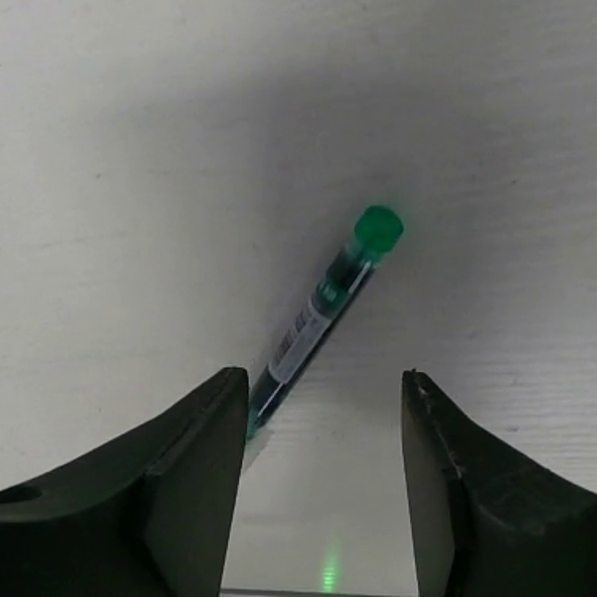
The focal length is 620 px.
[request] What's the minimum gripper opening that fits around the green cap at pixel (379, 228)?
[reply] 1.0 centimeters
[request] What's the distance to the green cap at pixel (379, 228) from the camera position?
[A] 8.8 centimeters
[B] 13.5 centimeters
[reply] B
